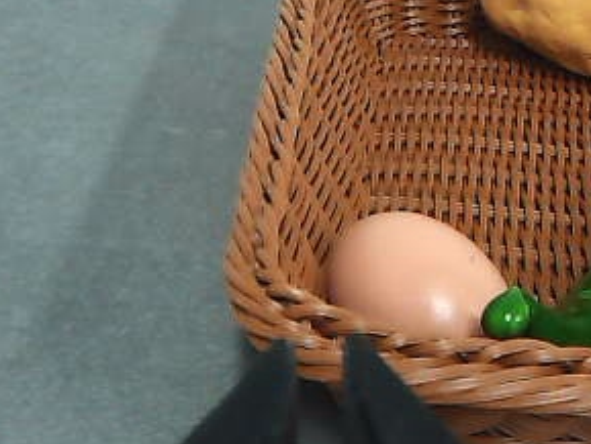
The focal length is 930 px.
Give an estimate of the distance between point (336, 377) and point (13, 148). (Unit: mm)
About 199 millimeters
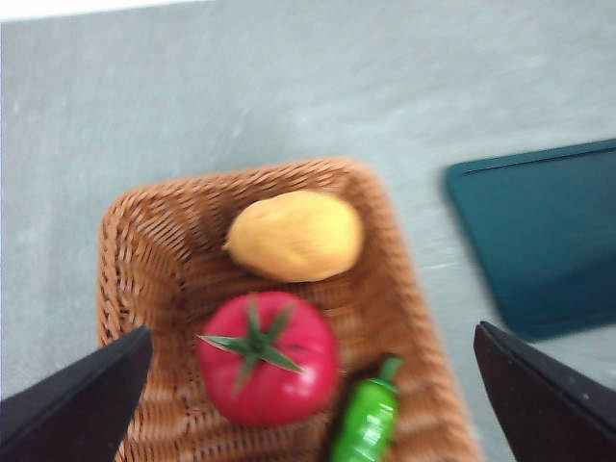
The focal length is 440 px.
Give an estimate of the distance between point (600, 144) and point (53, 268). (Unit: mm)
About 488 millimeters
